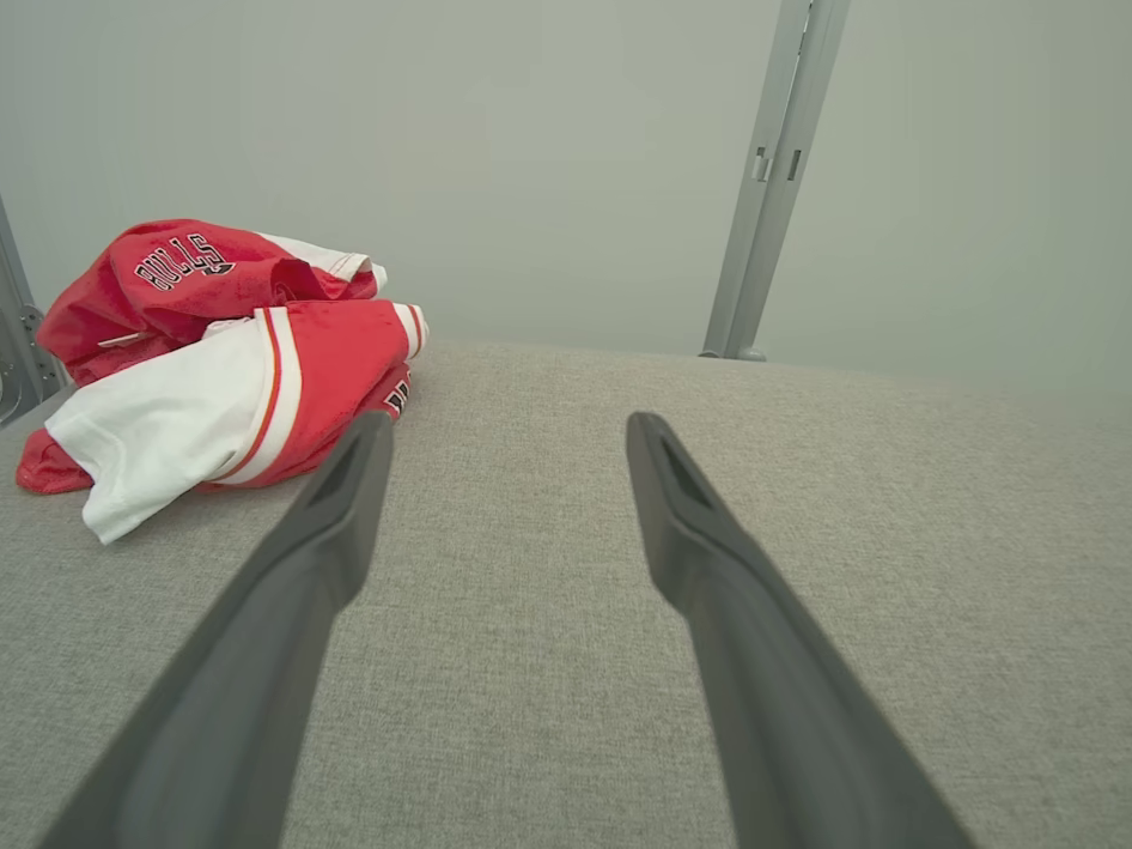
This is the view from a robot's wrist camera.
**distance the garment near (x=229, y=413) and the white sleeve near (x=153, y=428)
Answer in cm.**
About 3.7 cm

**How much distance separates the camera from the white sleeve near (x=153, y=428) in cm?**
About 27.6 cm

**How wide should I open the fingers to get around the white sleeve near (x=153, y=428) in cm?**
About 10.1 cm

